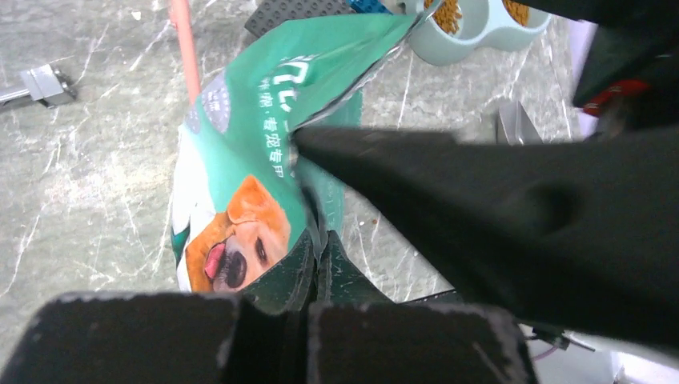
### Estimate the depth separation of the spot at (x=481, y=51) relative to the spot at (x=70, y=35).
about 8.6 inches

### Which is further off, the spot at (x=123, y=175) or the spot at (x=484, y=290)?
the spot at (x=123, y=175)

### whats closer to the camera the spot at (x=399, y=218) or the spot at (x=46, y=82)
the spot at (x=399, y=218)

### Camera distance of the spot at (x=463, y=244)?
about 3.1 inches

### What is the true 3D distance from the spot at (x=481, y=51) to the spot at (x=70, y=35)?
about 24.0 inches

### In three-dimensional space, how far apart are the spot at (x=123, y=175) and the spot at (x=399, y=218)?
about 16.3 inches

